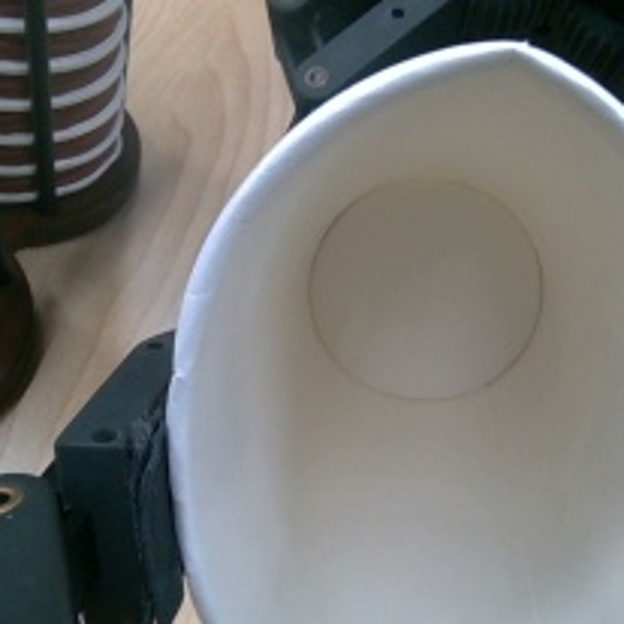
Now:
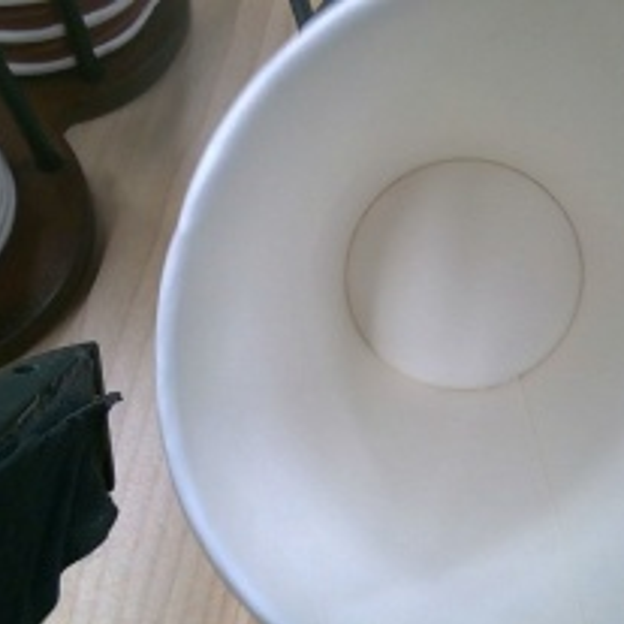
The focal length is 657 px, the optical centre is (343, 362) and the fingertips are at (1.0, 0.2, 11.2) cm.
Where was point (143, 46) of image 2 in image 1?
[95, 194]
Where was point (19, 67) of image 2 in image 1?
out of view
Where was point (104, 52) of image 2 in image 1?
[63, 192]
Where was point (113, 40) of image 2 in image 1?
[73, 184]
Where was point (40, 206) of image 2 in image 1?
out of view
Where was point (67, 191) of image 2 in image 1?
[13, 303]
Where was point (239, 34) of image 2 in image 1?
[179, 195]
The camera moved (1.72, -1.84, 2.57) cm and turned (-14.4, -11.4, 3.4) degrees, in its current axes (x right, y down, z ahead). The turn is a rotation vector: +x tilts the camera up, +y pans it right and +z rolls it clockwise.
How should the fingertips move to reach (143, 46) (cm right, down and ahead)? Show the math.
Same point in image 1: (95, 194)
Lens distortion: small
With the camera's turn undone = (95, 194) rotated by (14.4, 11.4, -3.4) degrees = (205, 30)
Disparity in x = 205 - 143 = 62 px
Pixels from centre = 205 - 343 = -138 px
Depth = (focal length × move right - pixels from centre × move ahead) / disparity = (657 × 1.72 - (-138) × 2.57) / 62 = (1130.04 - (-354.66)) / 62 = 1484.7 / 62 = 23.9 cm
Right of the camera ≈ -7.4 cm
Down from the camera ≈ -11.6 cm
From the fingertips = (right, down, depth) - fingertips = (-7.4, -11.6, 23.9) - (1.0, 0.2, 11.2) = (-8.4, -11.8, 12.7) cm
Would closing now pinch that exact spot? no
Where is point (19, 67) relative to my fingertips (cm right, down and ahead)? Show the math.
Same point in image 1: out of view, so can't triangulate
Estimated depth ≈ 21.8 cm
Right of the camera ≈ -10.9 cm
Down from the camera ≈ -9.9 cm
From the fingertips = (right, down, depth) - fingertips = (-10.9, -9.9, 21.8) - (1.0, 0.2, 11.2) = (-11.9, -10.1, 10.6) cm
Would closing now pinch that exact spot? no
